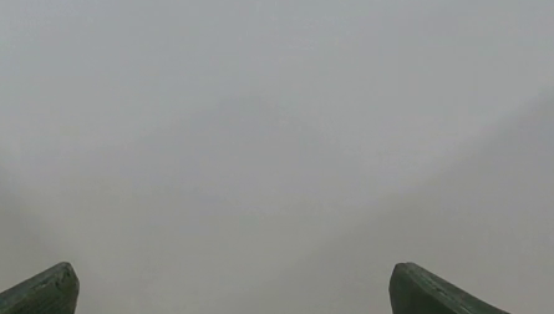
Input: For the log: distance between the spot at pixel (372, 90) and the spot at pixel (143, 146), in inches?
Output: 9.2 in
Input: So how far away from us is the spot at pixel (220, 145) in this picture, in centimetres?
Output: 54.7 cm
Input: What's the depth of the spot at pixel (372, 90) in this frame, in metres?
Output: 0.539 m
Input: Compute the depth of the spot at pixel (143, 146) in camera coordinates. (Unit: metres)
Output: 0.539 m
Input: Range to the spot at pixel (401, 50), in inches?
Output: 20.7 in
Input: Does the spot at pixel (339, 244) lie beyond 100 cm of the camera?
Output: no
